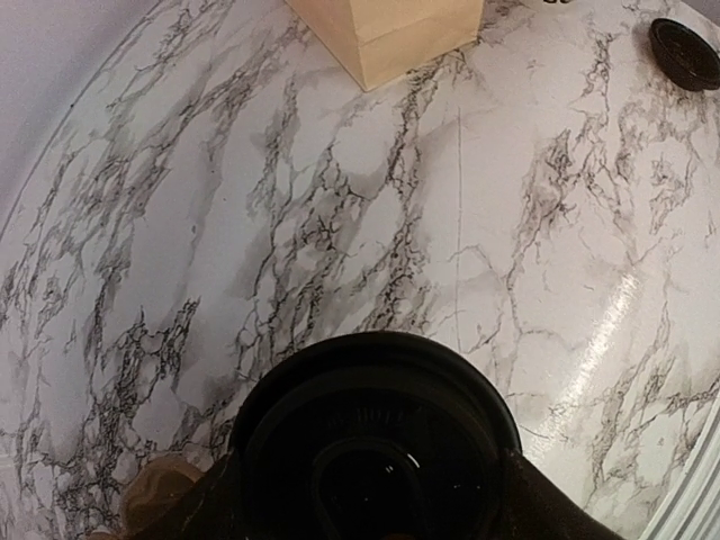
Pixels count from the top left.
<question>How far away from the viewer does the point at <665, 287> sit (cm)? No need to be exact.</question>
<answer>22</answer>
<question>What's the distance from my viewpoint to the point at <358, 458> (cm)? No need to be exact.</question>
<answer>9</answer>
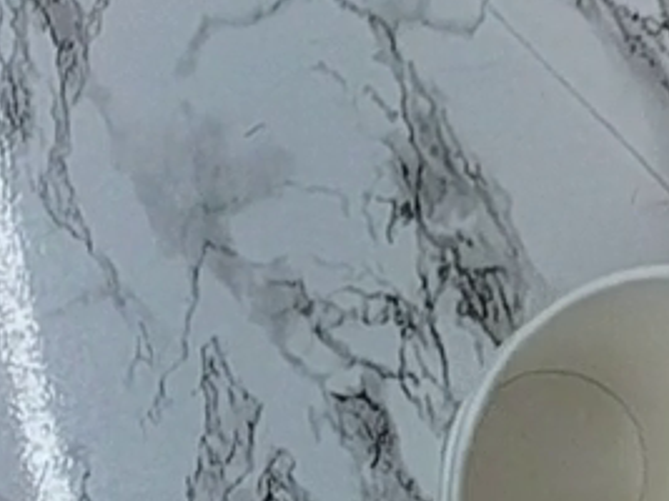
<question>How far away from the viewer does the point at <529, 236> sit (cm)? No need to be exact.</question>
<answer>28</answer>
<question>What's the distance from my viewpoint to the point at <136, 169> (cm)? No need to be exact.</question>
<answer>29</answer>
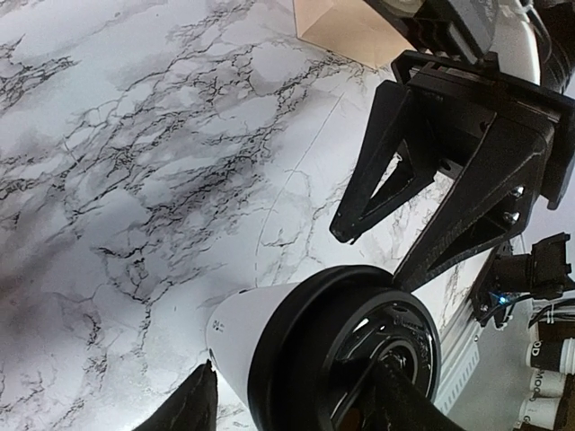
<question>How far away from the viewer does the point at <70, 12> sit (cm)? No need to be exact.</question>
<answer>15</answer>
<question>What's the distance from my viewpoint to the point at <154, 352> (cm)? No need to be exact.</question>
<answer>16</answer>
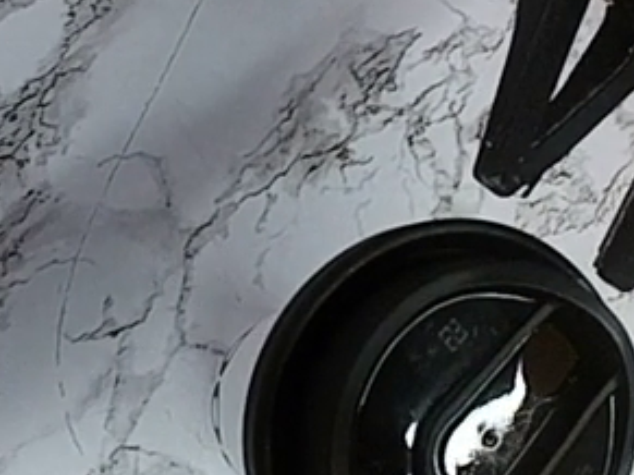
<question>How far away from the viewer does the point at <177, 62> sit (cm)? No need to be exact.</question>
<answer>26</answer>
<question>What's the distance from my viewpoint to the point at <255, 463> (cm)? No need to be exact.</question>
<answer>13</answer>
